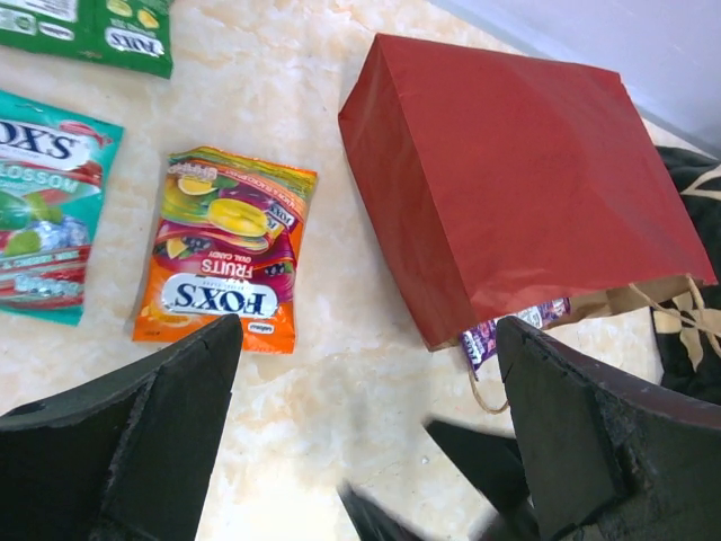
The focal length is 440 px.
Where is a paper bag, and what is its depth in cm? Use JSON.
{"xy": [514, 183], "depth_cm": 34.5}
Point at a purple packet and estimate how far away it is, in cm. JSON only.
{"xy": [479, 338], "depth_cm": 48.7}
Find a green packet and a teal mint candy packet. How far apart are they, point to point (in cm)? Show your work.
Green packet: at (114, 33), depth: about 36.5 cm
Teal mint candy packet: at (59, 152), depth: about 34.2 cm
Gap in the image plane: about 11.1 cm
Depth gap = 36.5 - 34.2 = 2.3 cm
Total distance = sqrt(gap in the image plane^2 + depth gap^2) = sqrt(11.1^2 + 2.3^2) = 11.3 cm
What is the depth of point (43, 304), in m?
0.331
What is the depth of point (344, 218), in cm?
46.4
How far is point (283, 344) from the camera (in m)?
0.408
